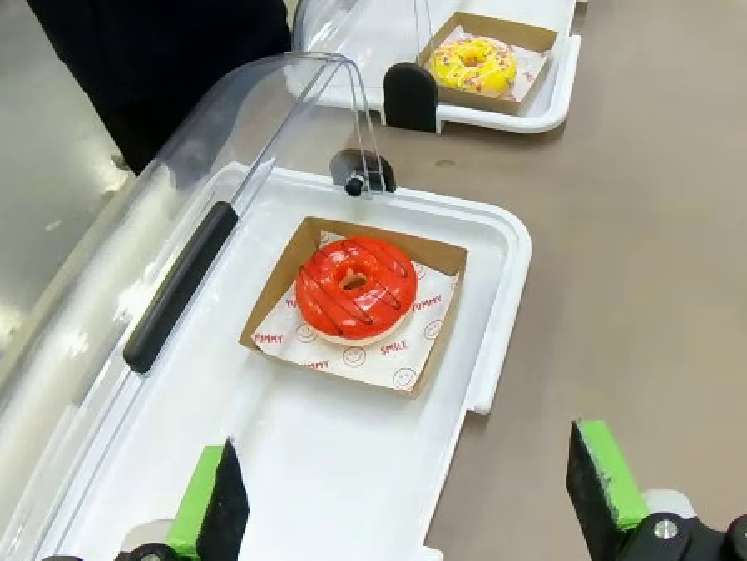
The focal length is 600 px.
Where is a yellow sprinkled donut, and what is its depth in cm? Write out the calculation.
Location: (478, 65)
Edges: (435, 67), (516, 67)
Span in the image = 516 - 435 = 81 px
True span ≈ 8.7 cm
Distance = focal length · true span / span in the image = 600 · 8.7 / 81 = 64.4 cm
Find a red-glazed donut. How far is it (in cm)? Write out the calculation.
Location: (355, 287)
Edges: (296, 289), (415, 289)
Span in the image = 415 - 296 = 119 px
True span ≈ 9.0 cm
Distance = focal length · true span / span in the image = 600 · 9.0 / 119 = 45.4 cm
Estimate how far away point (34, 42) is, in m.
2.712
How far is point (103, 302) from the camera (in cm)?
29.3
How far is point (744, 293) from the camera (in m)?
0.458
